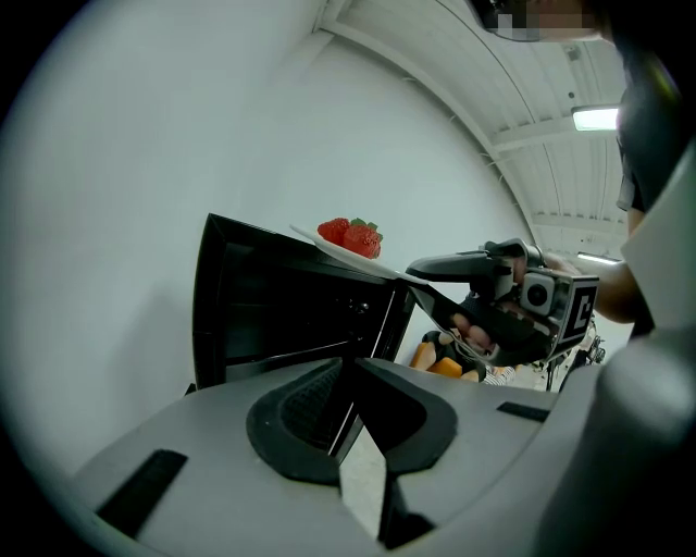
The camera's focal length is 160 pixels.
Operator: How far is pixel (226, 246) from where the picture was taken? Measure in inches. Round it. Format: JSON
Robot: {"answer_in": 5}
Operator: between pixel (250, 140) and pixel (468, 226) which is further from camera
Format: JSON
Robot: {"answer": "pixel (468, 226)"}
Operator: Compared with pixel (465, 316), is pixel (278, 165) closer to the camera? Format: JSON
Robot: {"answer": false}
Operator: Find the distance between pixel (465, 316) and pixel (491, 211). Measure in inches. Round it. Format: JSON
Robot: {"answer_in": 89}
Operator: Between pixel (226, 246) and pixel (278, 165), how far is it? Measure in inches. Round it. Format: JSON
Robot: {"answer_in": 33}
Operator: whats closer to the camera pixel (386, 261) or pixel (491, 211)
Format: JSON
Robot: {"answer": "pixel (386, 261)"}
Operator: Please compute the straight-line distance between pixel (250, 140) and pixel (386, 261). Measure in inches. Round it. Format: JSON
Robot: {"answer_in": 42}
